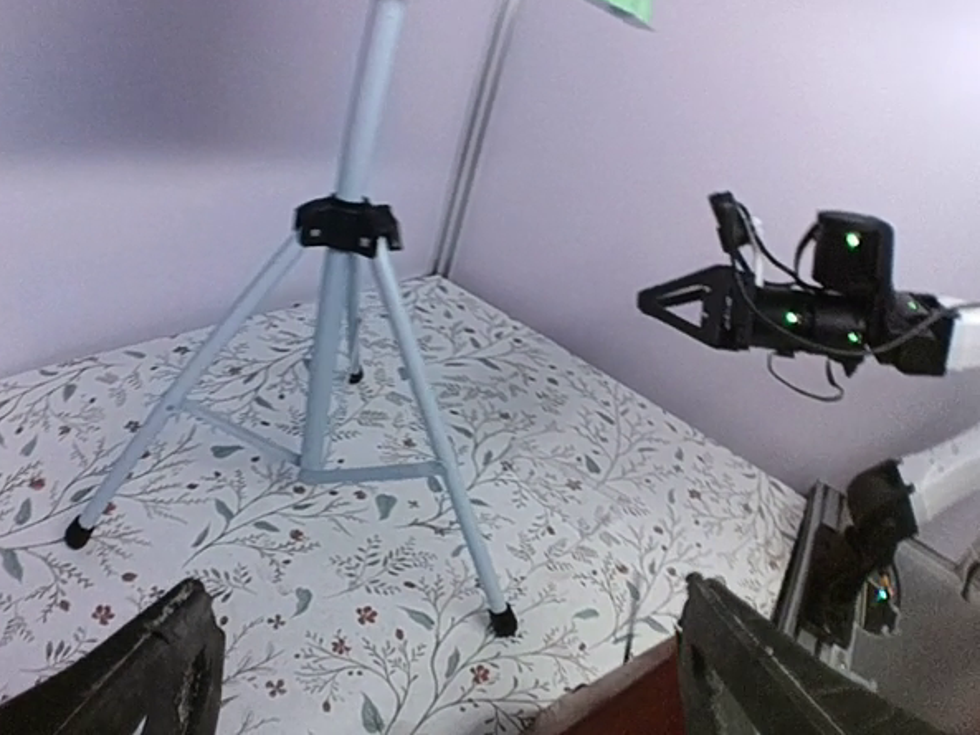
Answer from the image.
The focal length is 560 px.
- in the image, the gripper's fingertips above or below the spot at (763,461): below
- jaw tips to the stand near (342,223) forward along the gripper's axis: 10.7 in
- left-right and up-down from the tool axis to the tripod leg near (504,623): right 1.7 in / down 11.1 in
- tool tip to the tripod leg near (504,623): 13.5 in
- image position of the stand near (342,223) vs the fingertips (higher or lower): higher
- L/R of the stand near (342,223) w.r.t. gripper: left
